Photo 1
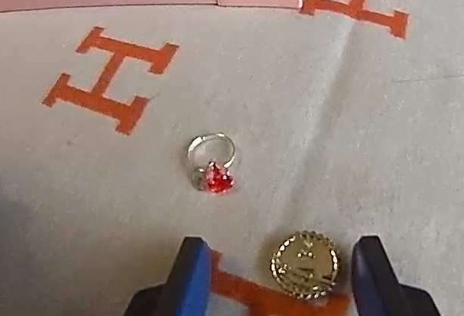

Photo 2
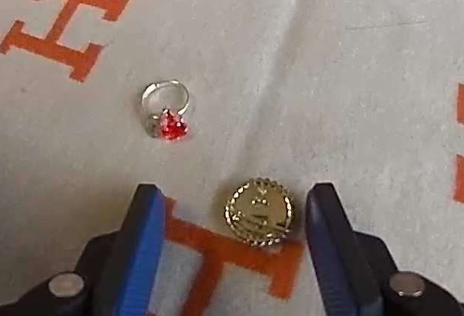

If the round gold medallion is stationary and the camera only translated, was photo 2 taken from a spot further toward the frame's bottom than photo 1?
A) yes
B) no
A
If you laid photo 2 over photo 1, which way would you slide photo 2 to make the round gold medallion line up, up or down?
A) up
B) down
B
